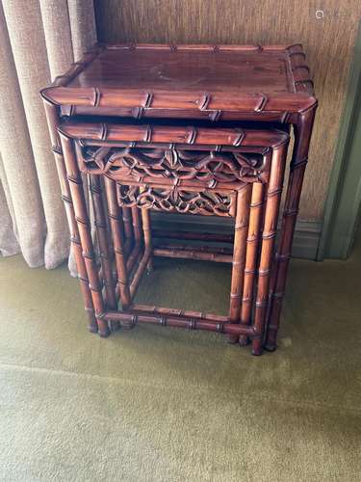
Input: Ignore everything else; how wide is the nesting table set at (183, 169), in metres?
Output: 0.50
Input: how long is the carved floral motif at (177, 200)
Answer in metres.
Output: 0.25
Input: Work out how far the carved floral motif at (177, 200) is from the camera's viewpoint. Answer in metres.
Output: 1.58
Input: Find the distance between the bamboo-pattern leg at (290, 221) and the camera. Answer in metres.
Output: 1.52
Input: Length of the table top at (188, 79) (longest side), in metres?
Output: 0.55
